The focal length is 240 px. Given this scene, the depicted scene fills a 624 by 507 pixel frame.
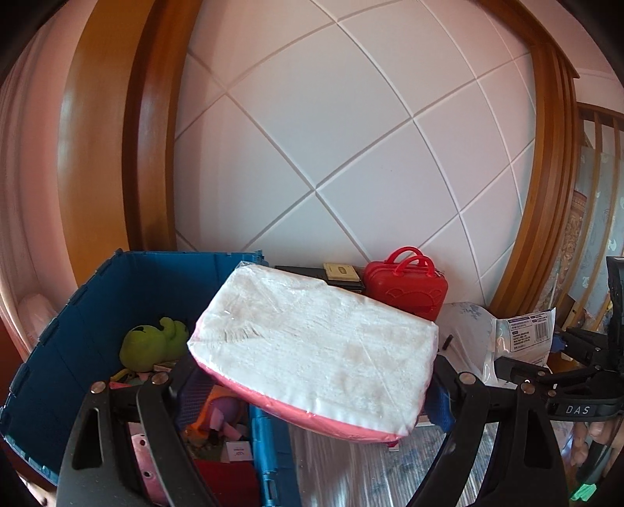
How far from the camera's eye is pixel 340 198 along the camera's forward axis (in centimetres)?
74.1

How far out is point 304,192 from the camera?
2.352 feet

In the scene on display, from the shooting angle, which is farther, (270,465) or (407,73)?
(407,73)

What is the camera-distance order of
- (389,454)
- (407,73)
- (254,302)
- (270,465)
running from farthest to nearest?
(407,73) → (389,454) → (270,465) → (254,302)

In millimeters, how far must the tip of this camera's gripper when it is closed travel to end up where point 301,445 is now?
464

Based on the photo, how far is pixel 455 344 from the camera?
2.467 ft

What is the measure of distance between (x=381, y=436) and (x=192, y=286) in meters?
0.613

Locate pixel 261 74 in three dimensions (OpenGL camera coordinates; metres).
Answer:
(-0.142, 0.554, -0.530)

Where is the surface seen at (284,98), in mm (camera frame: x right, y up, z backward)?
(-76, 480, -577)

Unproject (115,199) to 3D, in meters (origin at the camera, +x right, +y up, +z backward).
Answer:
(-0.532, 0.174, -0.477)

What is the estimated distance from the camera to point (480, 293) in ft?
3.479

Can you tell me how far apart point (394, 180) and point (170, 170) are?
27.59 inches

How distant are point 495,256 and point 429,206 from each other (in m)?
0.571

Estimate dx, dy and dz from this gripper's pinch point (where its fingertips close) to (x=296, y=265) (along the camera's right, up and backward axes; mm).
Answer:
(-48, 28, -690)

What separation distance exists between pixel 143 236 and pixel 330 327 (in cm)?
71.6

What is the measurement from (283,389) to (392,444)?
555 mm

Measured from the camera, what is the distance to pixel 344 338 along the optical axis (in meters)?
0.082

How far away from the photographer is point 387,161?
0.704 meters

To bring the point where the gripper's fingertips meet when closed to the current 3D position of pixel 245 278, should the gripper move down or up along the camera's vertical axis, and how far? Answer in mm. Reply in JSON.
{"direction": "up", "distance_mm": 28}

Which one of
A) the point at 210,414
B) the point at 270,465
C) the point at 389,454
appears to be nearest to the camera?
the point at 270,465

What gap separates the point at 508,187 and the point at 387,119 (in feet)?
2.339

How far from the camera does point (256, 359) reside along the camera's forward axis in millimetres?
77

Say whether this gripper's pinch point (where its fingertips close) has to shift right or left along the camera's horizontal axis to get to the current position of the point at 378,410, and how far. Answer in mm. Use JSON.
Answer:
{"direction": "right", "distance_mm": 22}

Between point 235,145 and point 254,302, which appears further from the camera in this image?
point 235,145

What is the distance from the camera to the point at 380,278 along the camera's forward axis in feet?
2.307

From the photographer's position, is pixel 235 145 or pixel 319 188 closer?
pixel 235 145

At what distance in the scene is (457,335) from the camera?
80.0 cm
